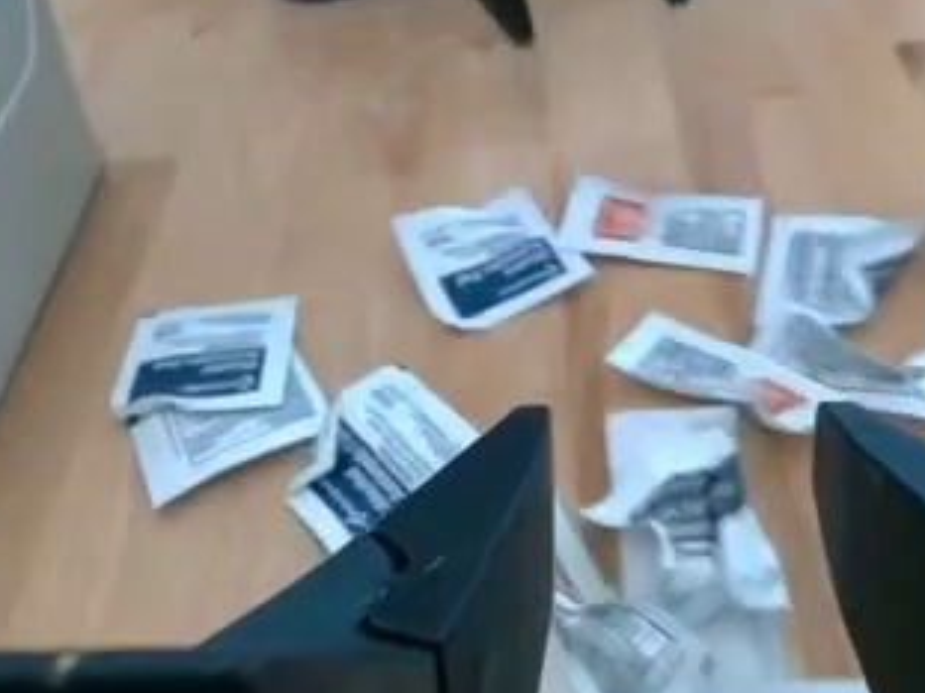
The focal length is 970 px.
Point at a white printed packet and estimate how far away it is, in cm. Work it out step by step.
Position in the image: (206, 361)
Opposite edges: (123, 364), (292, 351)
Apparent size = √((292 − 123)² + (364 − 351)²) = 169 px
Actual size ≈ 5.0 cm
Distance = focal length × actual size / apparent size = 970 × 5.0 / 169 = 28.7 cm
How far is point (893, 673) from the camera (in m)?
0.085
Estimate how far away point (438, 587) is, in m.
0.066
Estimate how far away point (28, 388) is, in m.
0.282
